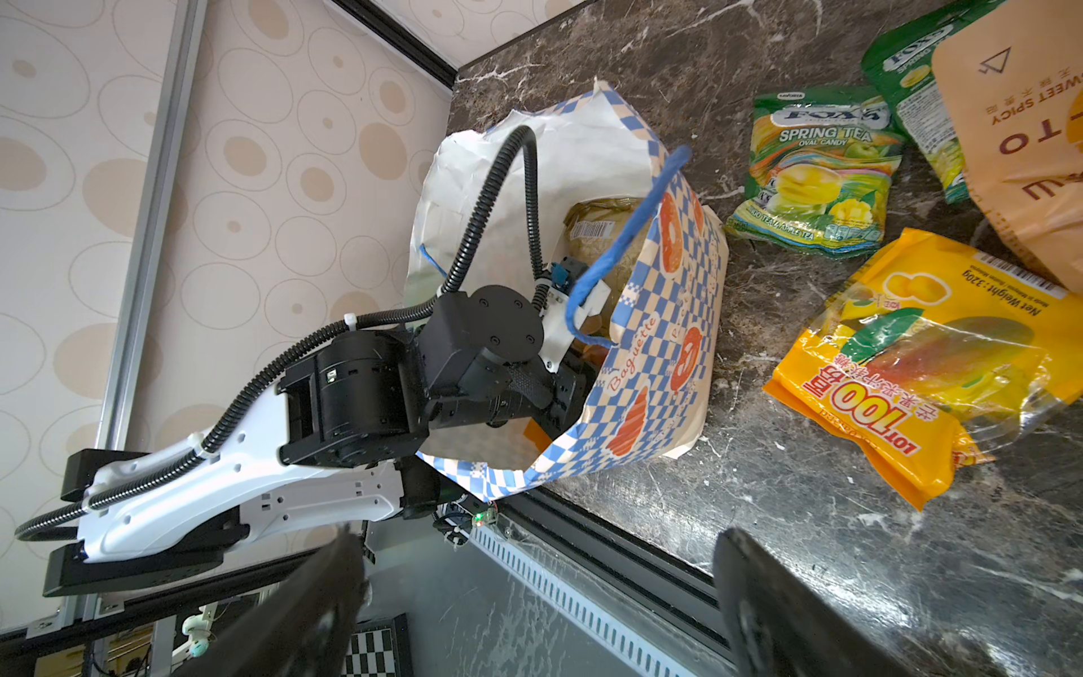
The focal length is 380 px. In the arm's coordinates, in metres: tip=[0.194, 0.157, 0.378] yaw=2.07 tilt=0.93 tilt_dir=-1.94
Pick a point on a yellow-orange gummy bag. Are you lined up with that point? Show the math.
Yellow-orange gummy bag: at (934, 363)
Spot straight below the gripper: (786, 447)
Gap right in the picture ≈ 0.106 m
Gap up in the picture ≈ 0.063 m
Picture right, in the arm's axes = (cos(yaw), sin(yaw)) = (cos(2.07), sin(2.07)) = (-0.479, 0.878)
Picture up, in the arm's axes = (-sin(yaw), cos(yaw)) = (-0.878, -0.479)
Move = gap right × picture right + gap up × picture up = 0.106 × (-0.479, 0.878) + 0.063 × (-0.878, -0.479) = (-0.106, 0.063) m
Target = tip + move = (0.194, 0.157) + (-0.106, 0.063) = (0.088, 0.220) m
Length of the move = √((-0.106)² + 0.063²) = 0.123 m
Lined up (within 0.02 m)? 0.123 ≥ 0.02, so no
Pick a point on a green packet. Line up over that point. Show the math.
Green packet: at (825, 158)
Spot straight below the gripper: (786, 447)
Gap right in the picture ≈ 0.063 m
Gap up in the picture ≈ 0.239 m
Picture right, in the arm's axes = (cos(yaw), sin(yaw)) = (cos(2.07), sin(2.07)) = (-0.479, 0.878)
Picture up, in the arm's axes = (-sin(yaw), cos(yaw)) = (-0.878, -0.479)
Move = gap right × picture right + gap up × picture up = 0.063 × (-0.479, 0.878) + 0.239 × (-0.878, -0.479) = (-0.240, -0.059) m
Target = tip + move = (0.194, 0.157) + (-0.240, -0.059) = (-0.046, 0.098) m
Length of the move = √((-0.240)² + (-0.059)²) = 0.247 m
Lined up before moving (within 0.02 m)? 0.247 ≥ 0.02, so no
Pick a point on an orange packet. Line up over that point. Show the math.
Orange packet: at (979, 57)
Spot straight below the gripper: (786, 447)
Gap right in the picture ≈ 0.148 m
Gap up in the picture ≈ 0.240 m
Picture right, in the arm's axes = (cos(yaw), sin(yaw)) = (cos(2.07), sin(2.07)) = (-0.479, 0.878)
Picture up, in the arm's axes = (-sin(yaw), cos(yaw)) = (-0.878, -0.479)
Move = gap right × picture right + gap up × picture up = 0.148 × (-0.479, 0.878) + 0.240 × (-0.878, -0.479) = (-0.282, 0.015) m
Target = tip + move = (0.194, 0.157) + (-0.282, 0.015) = (-0.088, 0.172) m
Length of the move = √((-0.282)² + 0.015²) = 0.282 m
Lined up before moving (within 0.02 m)? 0.282 ≥ 0.02, so no
